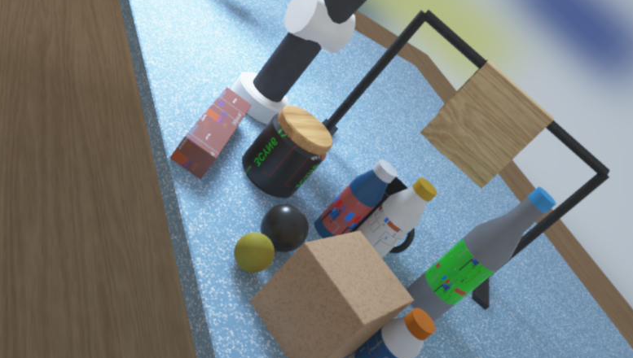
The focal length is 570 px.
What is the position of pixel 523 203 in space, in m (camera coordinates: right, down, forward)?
(0.260, 0.031, 0.717)

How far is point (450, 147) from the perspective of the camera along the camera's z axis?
0.91m

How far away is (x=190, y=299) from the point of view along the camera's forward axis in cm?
56.5

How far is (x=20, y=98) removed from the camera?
1772mm

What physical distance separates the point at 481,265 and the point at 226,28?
2.159ft

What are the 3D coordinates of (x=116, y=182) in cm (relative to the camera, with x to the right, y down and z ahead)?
(-61.7, 1.1, 177.3)

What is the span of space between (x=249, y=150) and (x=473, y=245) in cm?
31.7

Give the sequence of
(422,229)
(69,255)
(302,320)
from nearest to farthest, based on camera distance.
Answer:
1. (302,320)
2. (422,229)
3. (69,255)

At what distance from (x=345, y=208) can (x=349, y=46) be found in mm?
931

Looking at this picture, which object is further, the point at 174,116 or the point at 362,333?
the point at 174,116

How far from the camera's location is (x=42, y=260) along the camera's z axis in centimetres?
140.9

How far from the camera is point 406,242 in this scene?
2.592ft

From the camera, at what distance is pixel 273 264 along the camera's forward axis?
656 millimetres

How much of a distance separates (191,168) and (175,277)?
3.428ft

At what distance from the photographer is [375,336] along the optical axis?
59.4cm

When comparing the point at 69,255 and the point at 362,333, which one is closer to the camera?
the point at 362,333

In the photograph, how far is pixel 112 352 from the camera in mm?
1349
